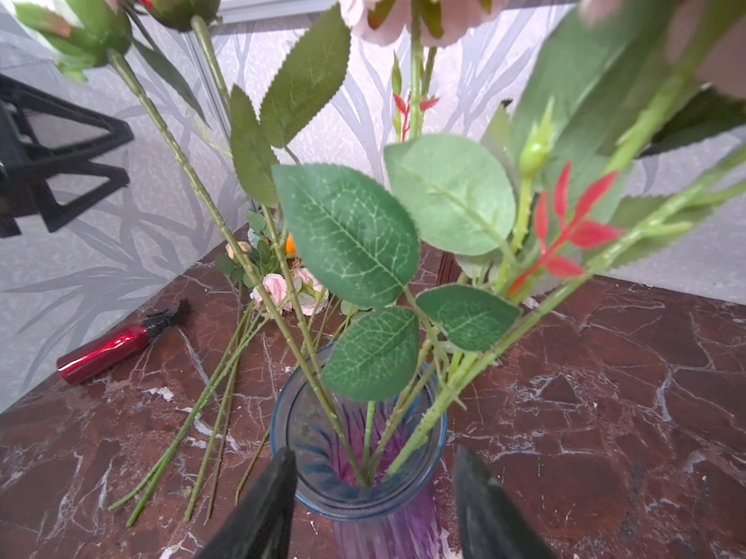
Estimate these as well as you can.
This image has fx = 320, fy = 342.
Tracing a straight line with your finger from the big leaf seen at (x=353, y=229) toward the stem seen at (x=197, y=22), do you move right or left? Left
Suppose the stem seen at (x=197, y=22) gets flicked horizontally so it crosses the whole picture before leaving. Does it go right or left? Right
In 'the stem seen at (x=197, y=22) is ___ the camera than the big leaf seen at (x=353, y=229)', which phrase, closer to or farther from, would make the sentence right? Farther from
